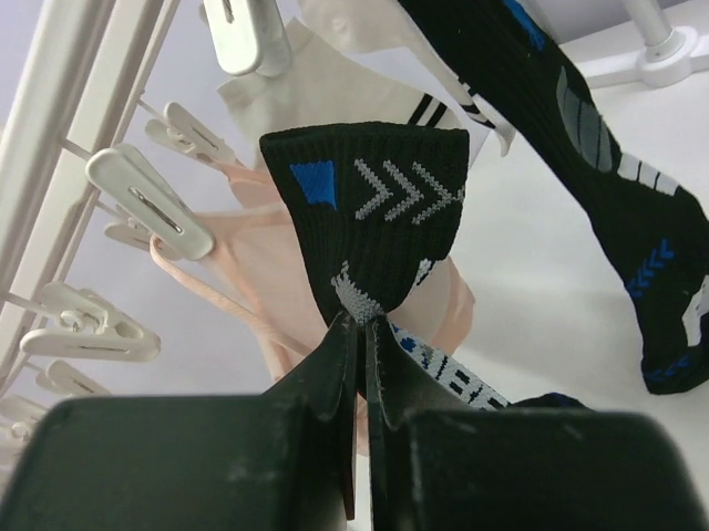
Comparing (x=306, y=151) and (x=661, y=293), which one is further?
(x=661, y=293)

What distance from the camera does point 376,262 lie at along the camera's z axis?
0.125 meters

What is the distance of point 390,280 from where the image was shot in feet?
0.415

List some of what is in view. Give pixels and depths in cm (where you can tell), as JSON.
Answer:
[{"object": "white sock", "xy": [321, 77]}, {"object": "black sock", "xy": [377, 199], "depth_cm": 11.9}]

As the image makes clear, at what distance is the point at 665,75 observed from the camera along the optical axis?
17.53 inches

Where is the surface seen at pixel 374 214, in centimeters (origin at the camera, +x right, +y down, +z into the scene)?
(0.4, -1.5, 12.0)

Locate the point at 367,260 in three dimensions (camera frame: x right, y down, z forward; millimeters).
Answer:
(2, -2, 126)

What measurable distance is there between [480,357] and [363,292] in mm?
370

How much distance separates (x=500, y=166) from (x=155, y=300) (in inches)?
18.34

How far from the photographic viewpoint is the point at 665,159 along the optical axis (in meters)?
0.415

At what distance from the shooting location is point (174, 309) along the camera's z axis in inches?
18.21

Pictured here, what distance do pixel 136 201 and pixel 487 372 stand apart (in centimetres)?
38.7

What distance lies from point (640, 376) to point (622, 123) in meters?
0.287

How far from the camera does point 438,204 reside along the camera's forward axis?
4.58 inches

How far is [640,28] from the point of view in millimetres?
433

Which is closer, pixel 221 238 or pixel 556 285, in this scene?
pixel 221 238

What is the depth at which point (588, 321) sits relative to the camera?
396 millimetres

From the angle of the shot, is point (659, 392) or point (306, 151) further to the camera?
point (659, 392)
